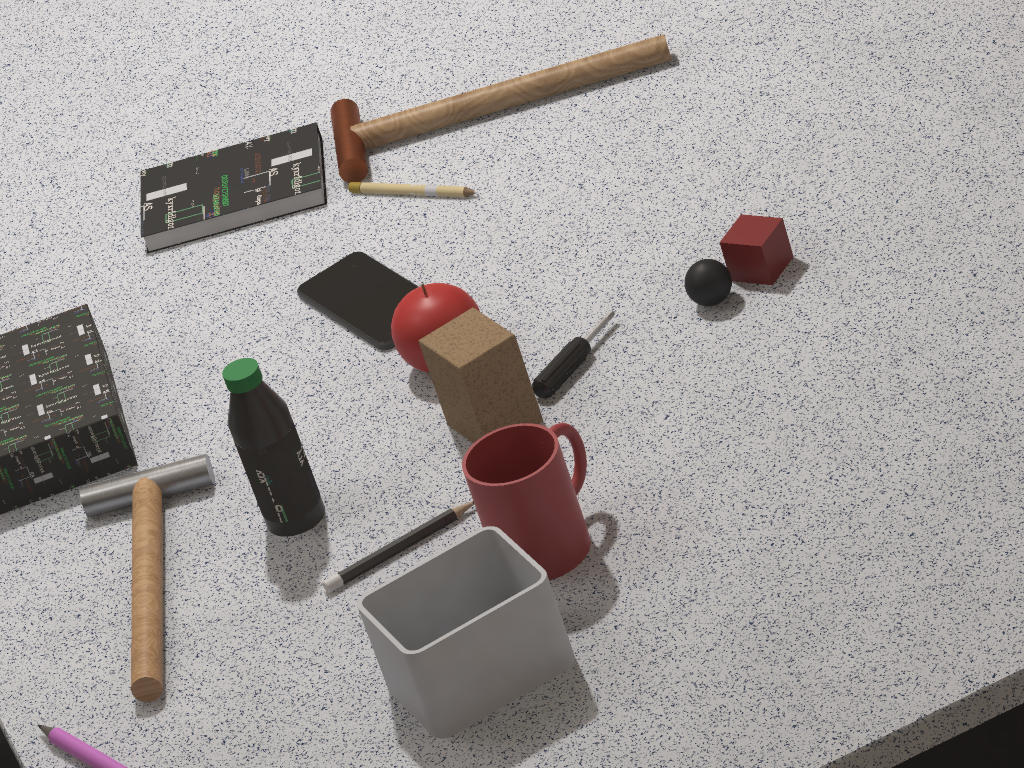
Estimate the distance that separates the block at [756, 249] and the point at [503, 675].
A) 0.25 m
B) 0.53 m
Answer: B)
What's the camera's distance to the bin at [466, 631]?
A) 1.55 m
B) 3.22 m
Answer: B)
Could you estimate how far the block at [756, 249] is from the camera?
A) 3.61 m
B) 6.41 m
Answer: A)
